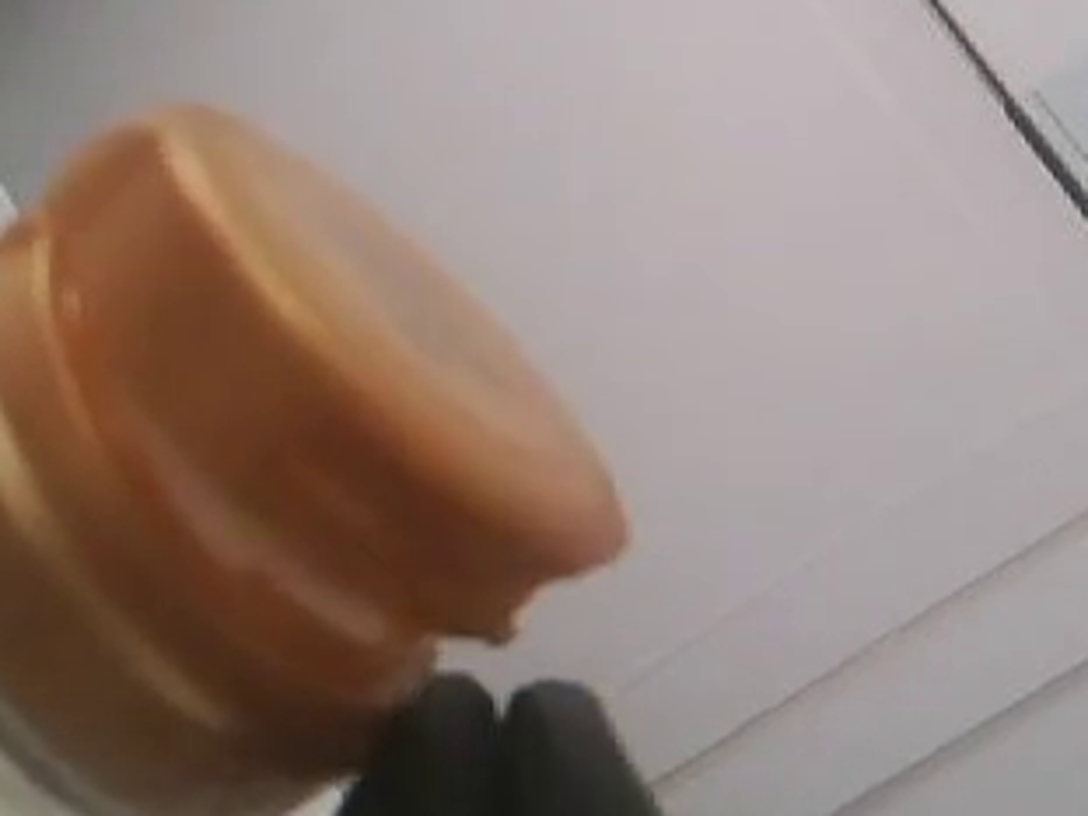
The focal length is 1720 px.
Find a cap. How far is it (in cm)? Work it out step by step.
Pixel: (211, 453)
Endpoints: (11, 232), (395, 706)
Size in the image = sqrt((395 - 11)^2 + (706 - 232)^2) = 610 px
True size ≈ 3.7 cm
Depth = focal length * true size / size in the image = 1720 * 3.7 / 610 = 10.4 cm
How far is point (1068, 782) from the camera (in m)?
0.971
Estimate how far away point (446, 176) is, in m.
1.140
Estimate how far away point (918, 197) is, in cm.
103.8
